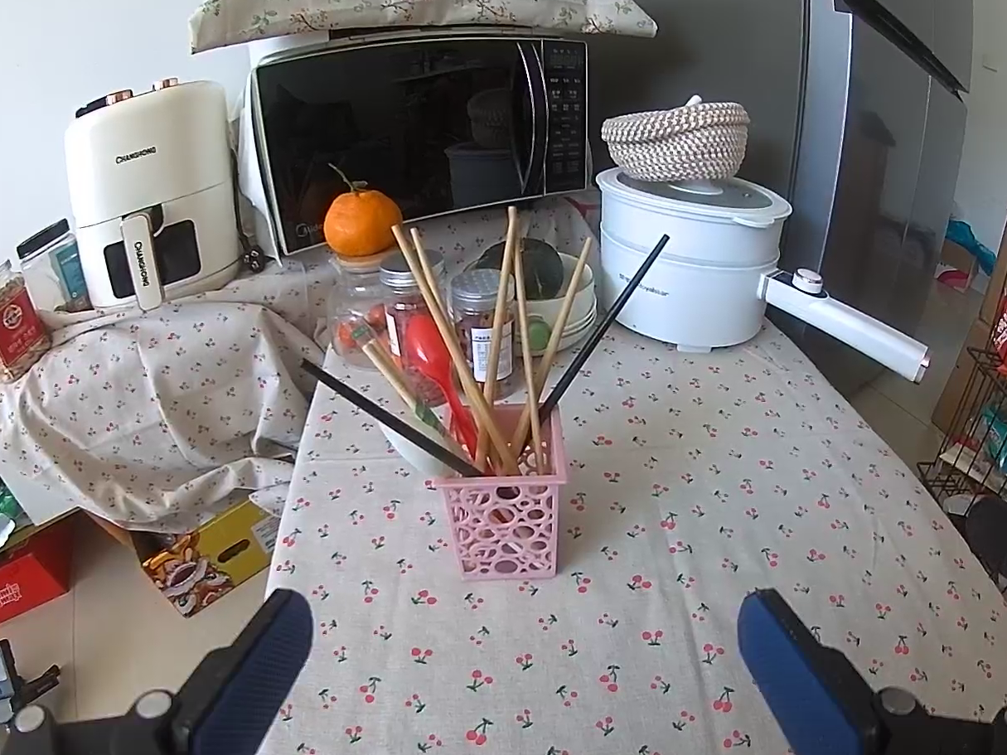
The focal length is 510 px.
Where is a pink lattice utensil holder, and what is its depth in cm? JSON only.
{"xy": [505, 514], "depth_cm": 31.5}
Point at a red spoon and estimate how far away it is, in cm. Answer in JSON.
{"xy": [434, 360], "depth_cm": 32.4}
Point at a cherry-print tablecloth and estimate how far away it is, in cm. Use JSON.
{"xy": [629, 718], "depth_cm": 27.1}
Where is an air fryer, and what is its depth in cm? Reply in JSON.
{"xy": [148, 186], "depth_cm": 42.2}
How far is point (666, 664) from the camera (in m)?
0.297
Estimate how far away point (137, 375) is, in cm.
49.6
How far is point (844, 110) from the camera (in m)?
0.446
